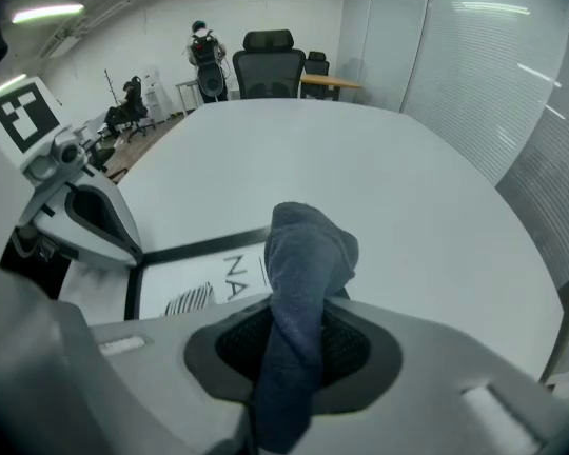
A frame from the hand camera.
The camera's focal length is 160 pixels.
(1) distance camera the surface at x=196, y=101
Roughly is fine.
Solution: 2566 mm
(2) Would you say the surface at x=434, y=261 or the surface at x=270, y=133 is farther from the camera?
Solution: the surface at x=270, y=133
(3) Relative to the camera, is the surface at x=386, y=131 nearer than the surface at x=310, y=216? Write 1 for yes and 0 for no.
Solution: 0
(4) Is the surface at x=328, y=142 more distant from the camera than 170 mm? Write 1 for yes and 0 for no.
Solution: 1
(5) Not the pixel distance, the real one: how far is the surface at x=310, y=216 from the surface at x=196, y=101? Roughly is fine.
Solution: 4050 mm
